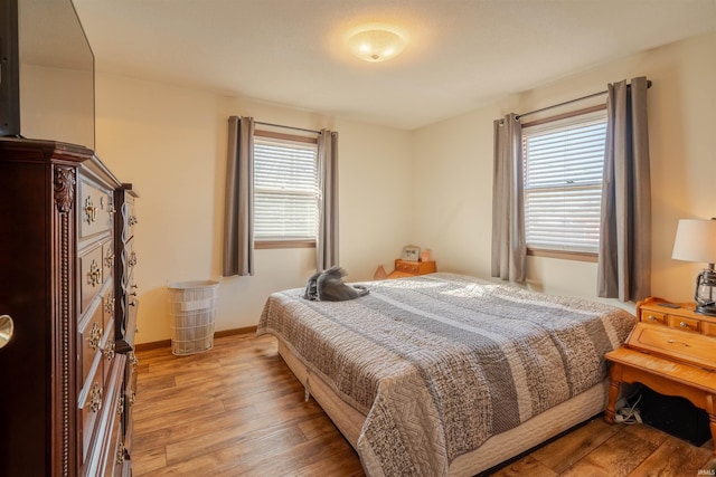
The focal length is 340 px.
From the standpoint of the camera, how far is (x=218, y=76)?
9.80 ft

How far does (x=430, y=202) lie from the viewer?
449cm

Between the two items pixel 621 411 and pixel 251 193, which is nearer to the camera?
pixel 621 411

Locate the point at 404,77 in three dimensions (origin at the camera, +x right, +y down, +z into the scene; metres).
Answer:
(0.41, -1.43, 3.00)

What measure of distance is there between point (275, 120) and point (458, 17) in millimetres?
2224

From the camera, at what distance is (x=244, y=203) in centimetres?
344

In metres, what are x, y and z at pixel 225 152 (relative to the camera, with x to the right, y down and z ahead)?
(-1.38, -0.89, 3.51)

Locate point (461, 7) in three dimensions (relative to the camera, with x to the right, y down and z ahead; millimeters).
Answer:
(613, -1373, 2006)

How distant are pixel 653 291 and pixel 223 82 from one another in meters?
3.96

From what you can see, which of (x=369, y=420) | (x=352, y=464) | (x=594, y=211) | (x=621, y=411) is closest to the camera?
(x=369, y=420)

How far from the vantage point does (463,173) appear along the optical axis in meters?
3.99

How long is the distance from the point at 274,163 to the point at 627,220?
10.7 feet

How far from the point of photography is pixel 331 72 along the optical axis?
2.89 metres

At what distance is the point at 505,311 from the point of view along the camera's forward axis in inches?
93.1

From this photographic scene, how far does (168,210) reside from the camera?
10.6 feet

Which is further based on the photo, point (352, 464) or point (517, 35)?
point (517, 35)

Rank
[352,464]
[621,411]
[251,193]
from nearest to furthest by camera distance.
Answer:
[352,464], [621,411], [251,193]

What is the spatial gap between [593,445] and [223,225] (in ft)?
11.2

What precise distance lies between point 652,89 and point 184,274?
4.25 metres

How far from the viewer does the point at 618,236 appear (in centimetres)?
257

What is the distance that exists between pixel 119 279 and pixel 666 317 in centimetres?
312

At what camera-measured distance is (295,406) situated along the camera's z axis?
225cm

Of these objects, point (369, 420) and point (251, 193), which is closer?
point (369, 420)
